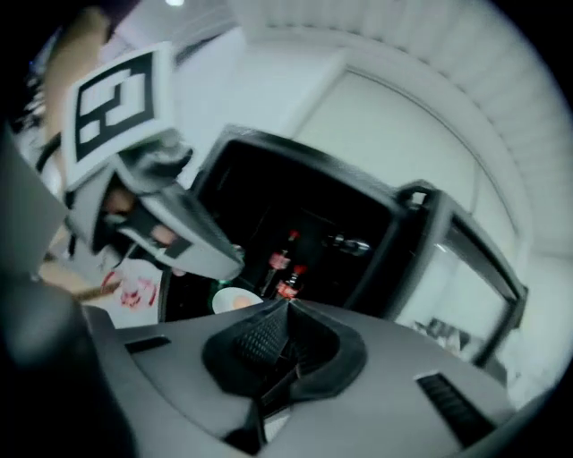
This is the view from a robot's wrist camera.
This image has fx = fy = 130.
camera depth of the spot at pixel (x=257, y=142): 7.9 in
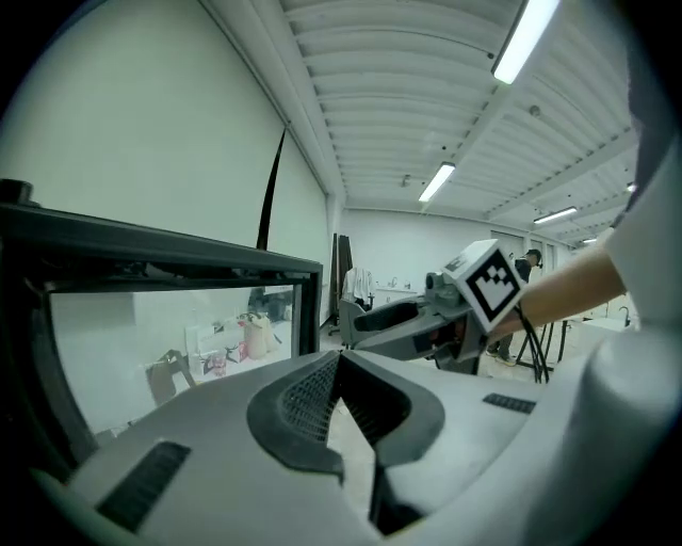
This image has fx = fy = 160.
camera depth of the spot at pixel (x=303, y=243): 86.6 in
